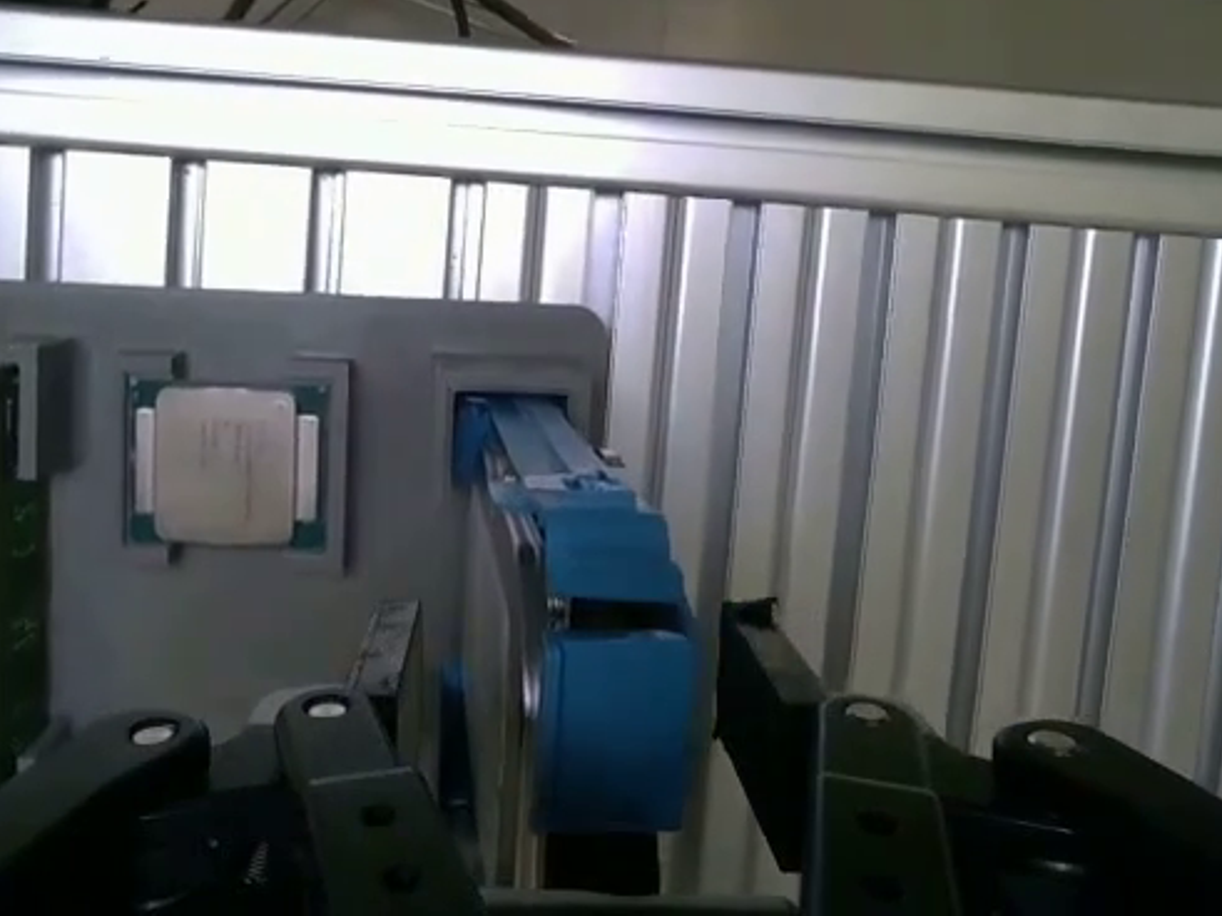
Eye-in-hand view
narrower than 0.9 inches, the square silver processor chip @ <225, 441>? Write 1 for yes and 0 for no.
0
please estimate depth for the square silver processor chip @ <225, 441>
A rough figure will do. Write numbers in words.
Ten inches
